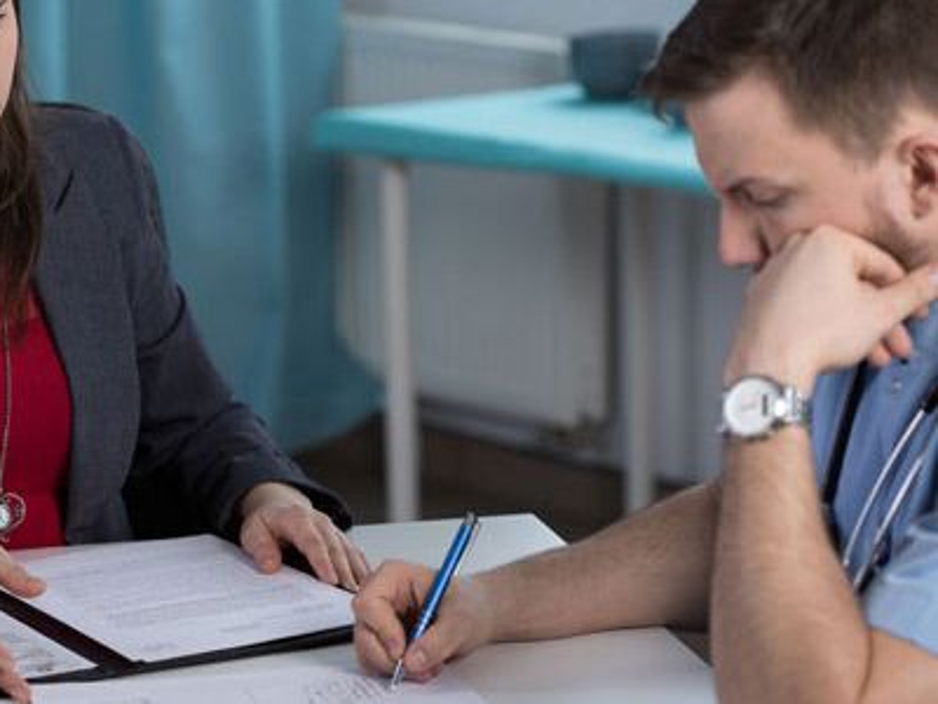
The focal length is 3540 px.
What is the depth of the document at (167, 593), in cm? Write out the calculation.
Edge pixels: (49, 615), (345, 591)
True size ≈ 28.4 cm
Size in pixels = sqrt((345 - 49)^2 + (615 - 591)^2) = 297 px
Depth = focal length * true size / size in pixels = 3540 * 28.4 / 297 = 338.5 cm
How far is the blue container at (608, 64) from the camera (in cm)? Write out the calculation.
Edge pixels: (567, 45), (659, 44)
True size ≈ 14.9 cm
Size in pixels = sqrt((659 - 567)^2 + (45 - 44)^2) = 92 px
Depth = focal length * true size / size in pixels = 3540 * 14.9 / 92 = 573.3 cm
